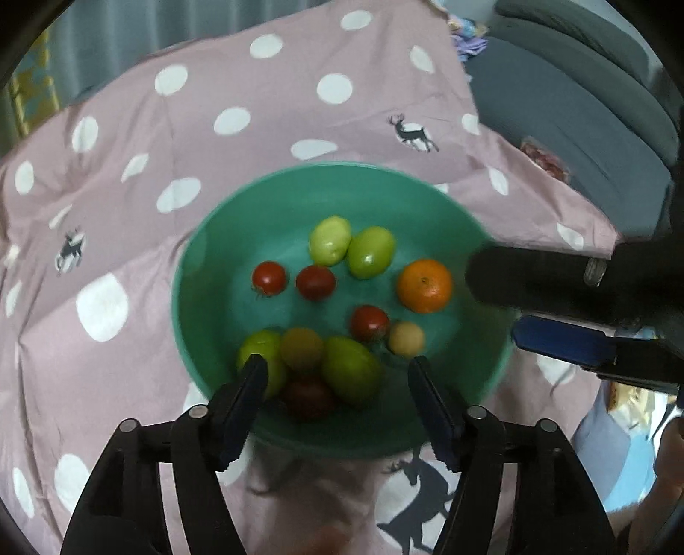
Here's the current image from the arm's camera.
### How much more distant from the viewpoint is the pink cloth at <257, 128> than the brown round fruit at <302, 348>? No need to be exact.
9 in

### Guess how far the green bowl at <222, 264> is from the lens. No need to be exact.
7 in

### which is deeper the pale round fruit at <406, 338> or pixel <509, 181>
Pixel <509, 181>

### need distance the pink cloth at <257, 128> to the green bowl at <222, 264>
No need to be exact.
13 in

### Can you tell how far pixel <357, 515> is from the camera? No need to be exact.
4 in

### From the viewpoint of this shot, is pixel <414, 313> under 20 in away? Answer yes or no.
Yes

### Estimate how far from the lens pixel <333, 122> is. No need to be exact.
15 in

